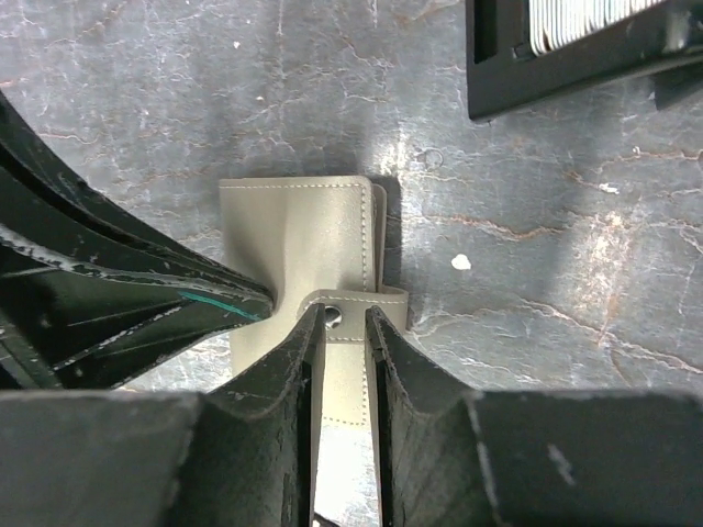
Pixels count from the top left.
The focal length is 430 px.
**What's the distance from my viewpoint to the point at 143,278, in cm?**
Looks like 13.7 centimeters.

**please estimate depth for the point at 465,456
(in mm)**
It's roughly 41 millimeters from the lens.

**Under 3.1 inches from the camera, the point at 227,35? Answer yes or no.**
no

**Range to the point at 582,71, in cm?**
Looks like 8.6 centimeters.

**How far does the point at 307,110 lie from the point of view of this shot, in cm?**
Around 18.2 centimeters.

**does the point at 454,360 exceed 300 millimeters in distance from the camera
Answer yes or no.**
no

